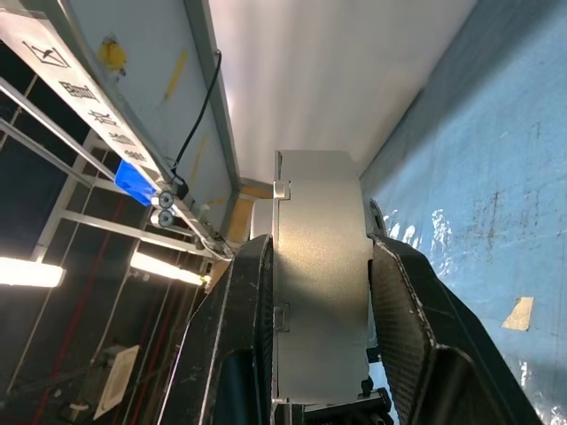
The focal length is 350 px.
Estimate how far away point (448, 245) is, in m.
0.413
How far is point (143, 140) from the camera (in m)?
0.439
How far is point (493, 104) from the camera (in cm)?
40.6
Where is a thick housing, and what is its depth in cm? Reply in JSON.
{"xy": [320, 257], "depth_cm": 9.1}
